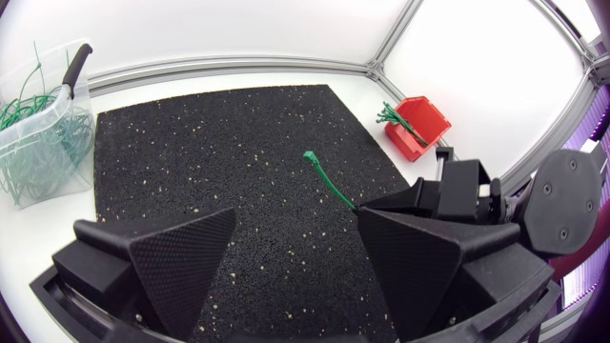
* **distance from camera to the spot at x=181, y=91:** 41.2 cm
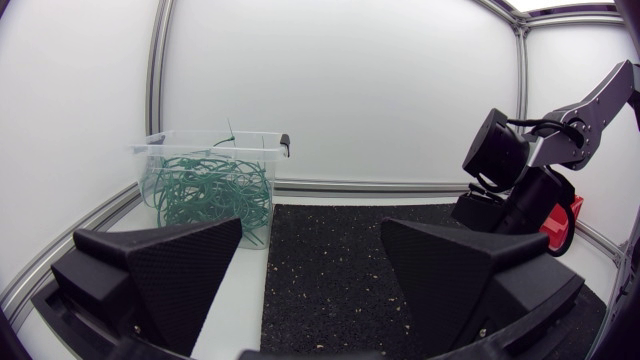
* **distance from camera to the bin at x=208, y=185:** 31.5 cm
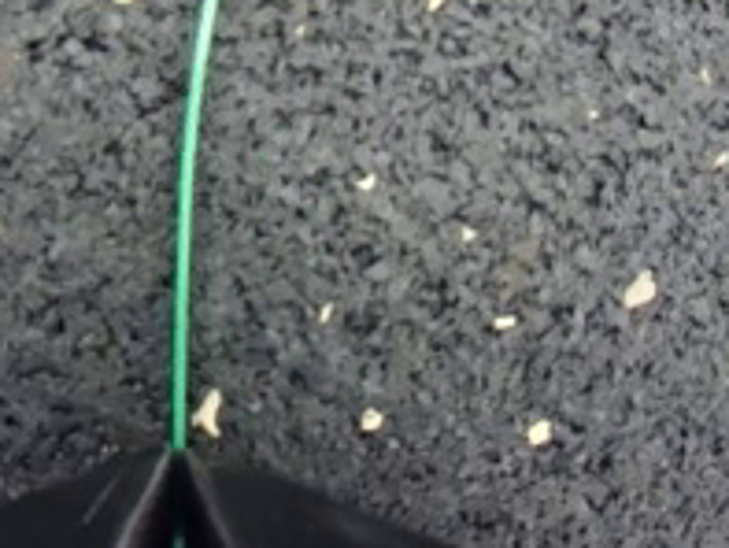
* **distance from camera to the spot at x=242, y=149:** 11.0 cm
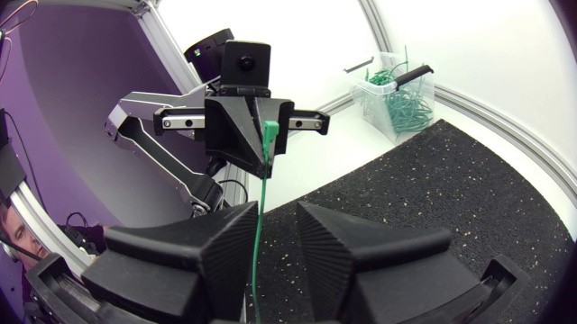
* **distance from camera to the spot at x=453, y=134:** 35.8 cm
